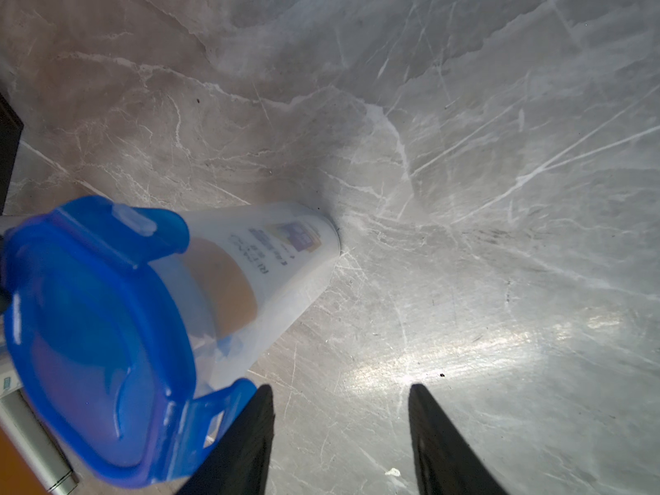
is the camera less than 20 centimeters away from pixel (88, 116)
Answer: no
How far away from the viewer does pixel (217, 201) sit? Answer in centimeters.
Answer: 24.9 centimeters
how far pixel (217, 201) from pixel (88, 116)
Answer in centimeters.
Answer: 17.8 centimeters
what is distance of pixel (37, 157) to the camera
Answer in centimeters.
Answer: 34.0 centimeters
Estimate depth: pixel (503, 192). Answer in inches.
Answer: 6.4 inches
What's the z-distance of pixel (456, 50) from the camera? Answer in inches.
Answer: 6.2 inches
